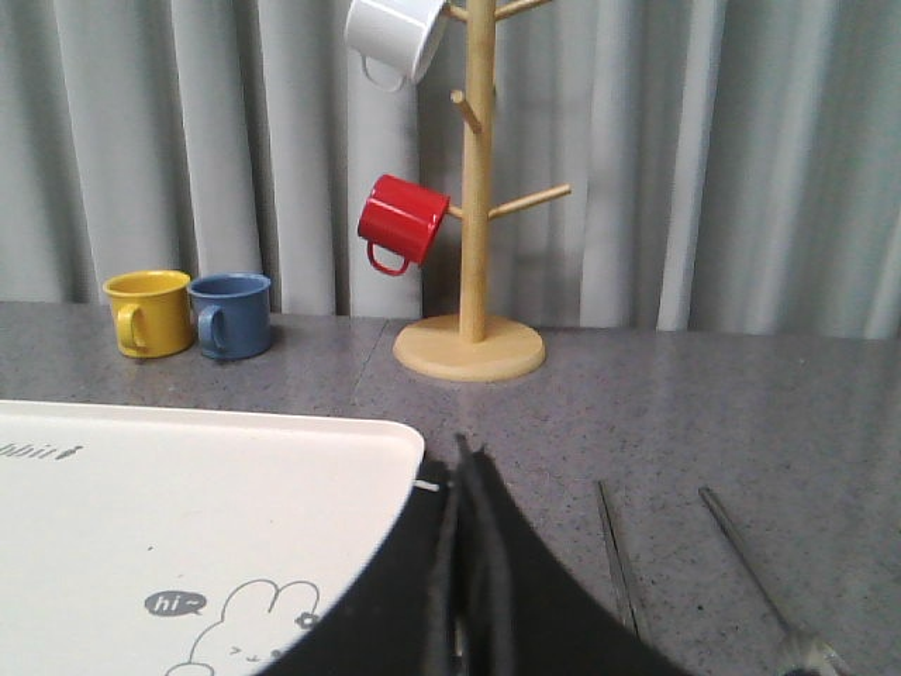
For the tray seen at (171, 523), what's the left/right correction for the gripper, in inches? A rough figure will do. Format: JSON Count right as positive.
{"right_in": -7}
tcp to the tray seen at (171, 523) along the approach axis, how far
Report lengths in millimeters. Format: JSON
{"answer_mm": 252}
